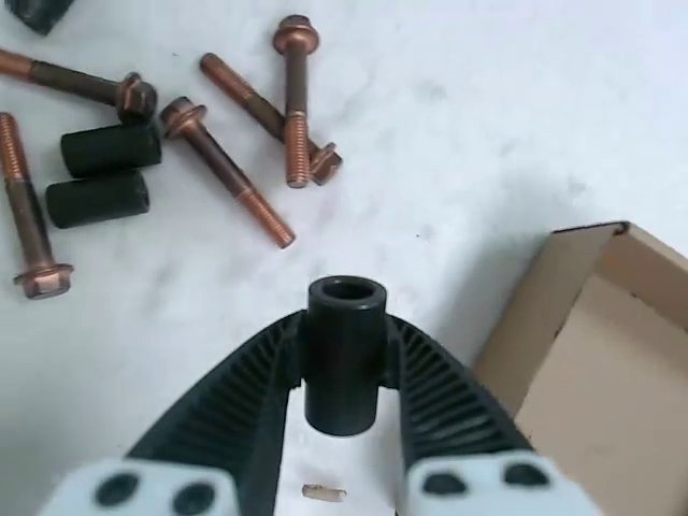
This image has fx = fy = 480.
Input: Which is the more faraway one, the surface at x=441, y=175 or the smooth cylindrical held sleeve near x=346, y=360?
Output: The surface at x=441, y=175
